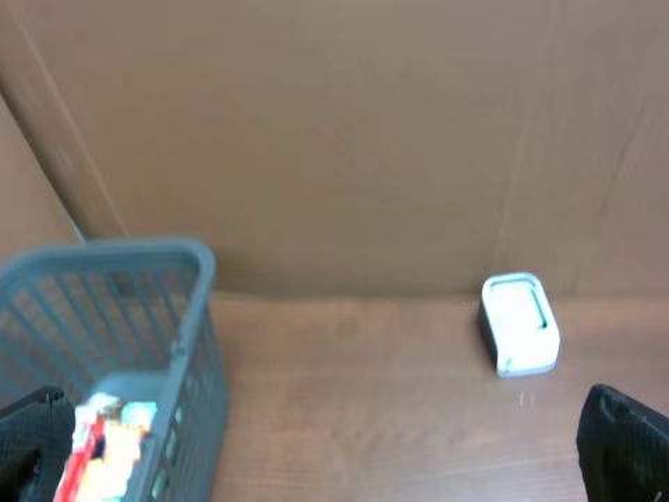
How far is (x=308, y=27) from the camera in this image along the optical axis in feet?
1.777

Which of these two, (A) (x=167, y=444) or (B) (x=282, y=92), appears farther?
(B) (x=282, y=92)

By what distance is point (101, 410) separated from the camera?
65.6 cm

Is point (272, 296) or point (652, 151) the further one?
point (272, 296)

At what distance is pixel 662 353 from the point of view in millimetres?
718

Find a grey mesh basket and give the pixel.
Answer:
(131, 279)

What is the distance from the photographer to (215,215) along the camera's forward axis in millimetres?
751

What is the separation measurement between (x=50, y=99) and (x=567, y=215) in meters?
0.779

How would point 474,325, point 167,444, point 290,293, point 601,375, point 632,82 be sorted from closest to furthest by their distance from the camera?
point 167,444 → point 632,82 → point 601,375 → point 474,325 → point 290,293

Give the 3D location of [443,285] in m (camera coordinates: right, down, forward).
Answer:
(0.190, 0.060, 0.804)

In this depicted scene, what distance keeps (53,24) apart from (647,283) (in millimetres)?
963

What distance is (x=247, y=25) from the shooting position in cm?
54.6

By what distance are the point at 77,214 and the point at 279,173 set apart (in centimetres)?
38.6

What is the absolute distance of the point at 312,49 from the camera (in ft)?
1.832

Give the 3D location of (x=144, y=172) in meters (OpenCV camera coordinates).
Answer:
(-0.304, -0.125, 0.706)

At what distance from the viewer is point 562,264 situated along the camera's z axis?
2.456 feet

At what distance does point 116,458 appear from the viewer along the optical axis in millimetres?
580

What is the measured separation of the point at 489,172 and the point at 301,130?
0.272 meters
